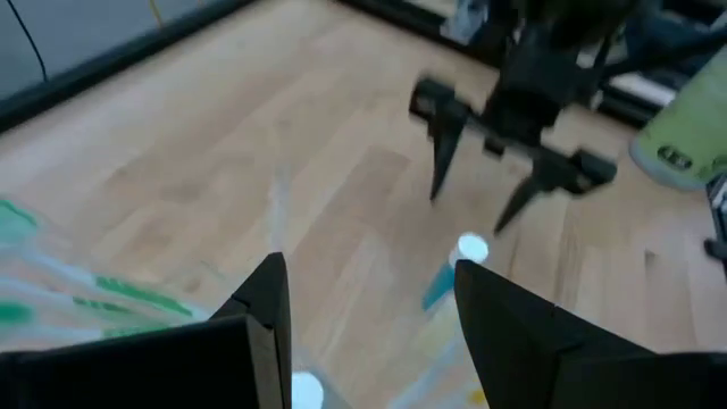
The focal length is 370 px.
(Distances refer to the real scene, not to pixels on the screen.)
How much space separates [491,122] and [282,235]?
0.214m

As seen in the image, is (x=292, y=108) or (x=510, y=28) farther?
(x=510, y=28)

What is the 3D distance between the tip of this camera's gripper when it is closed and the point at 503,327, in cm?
3.9

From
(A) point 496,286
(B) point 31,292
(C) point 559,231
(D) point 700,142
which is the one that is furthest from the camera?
(D) point 700,142

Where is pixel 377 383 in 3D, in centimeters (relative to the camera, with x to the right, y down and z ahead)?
(0.9, 13.4, 28.1)

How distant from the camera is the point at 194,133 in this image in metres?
0.401

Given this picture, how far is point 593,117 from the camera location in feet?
1.873

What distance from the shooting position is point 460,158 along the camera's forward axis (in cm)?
45.5

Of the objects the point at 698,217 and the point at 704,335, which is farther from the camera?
the point at 698,217

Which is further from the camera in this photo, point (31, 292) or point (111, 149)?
point (111, 149)

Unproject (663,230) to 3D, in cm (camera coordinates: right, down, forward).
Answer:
(36.2, 2.7, 44.3)

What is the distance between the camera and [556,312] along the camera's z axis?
7.1 centimetres

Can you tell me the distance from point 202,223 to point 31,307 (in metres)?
0.133

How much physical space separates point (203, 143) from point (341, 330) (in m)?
0.247

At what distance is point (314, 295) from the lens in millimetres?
79

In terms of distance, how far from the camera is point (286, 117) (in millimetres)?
443

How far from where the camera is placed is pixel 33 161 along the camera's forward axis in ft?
1.130

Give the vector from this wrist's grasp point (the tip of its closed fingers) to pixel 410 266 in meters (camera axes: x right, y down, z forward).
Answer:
(0.032, 0.036, 0.239)

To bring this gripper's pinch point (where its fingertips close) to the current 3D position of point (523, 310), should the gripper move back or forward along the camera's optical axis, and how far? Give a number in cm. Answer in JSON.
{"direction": "back", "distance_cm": 3.8}

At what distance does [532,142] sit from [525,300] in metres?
0.271

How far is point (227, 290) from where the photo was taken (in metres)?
0.304

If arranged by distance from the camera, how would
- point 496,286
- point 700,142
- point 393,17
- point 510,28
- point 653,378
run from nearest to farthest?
1. point 653,378
2. point 496,286
3. point 700,142
4. point 510,28
5. point 393,17

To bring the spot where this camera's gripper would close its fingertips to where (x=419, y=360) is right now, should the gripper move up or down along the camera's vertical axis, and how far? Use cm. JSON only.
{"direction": "down", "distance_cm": 10.5}

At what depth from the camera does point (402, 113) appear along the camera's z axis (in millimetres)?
488

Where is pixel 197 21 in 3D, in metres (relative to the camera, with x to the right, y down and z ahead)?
(-0.239, -0.264, 0.514)

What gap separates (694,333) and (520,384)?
42.4cm

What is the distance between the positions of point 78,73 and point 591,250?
0.599 metres
